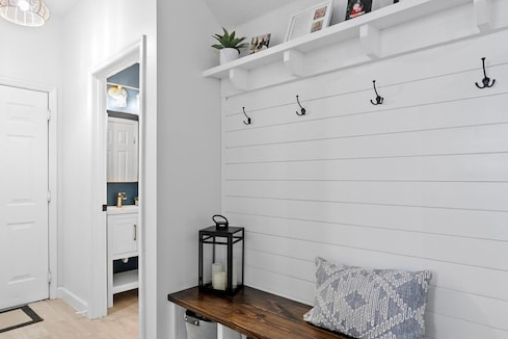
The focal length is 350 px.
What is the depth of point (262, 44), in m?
2.28
